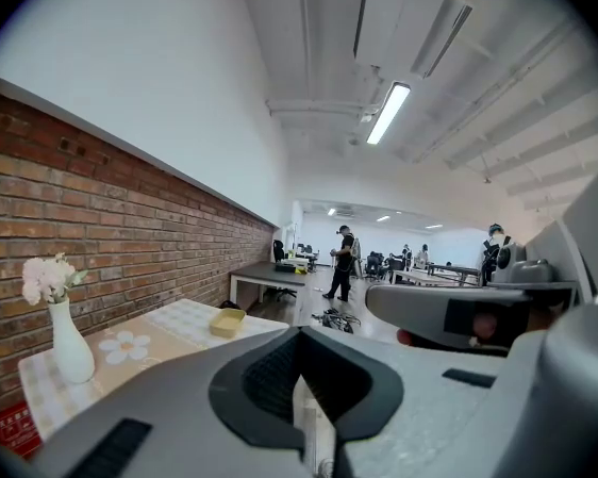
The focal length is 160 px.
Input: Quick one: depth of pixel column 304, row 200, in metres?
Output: 3.59 meters, roughly.
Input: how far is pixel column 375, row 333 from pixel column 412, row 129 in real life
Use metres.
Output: Estimated: 3.41 meters.
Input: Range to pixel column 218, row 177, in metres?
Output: Roughly 1.05 meters from the viewpoint.
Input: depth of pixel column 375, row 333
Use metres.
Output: Roughly 1.96 meters from the viewpoint.
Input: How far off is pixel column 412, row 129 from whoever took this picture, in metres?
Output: About 2.22 meters from the camera.
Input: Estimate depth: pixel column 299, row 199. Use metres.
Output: Its depth is about 3.49 meters.
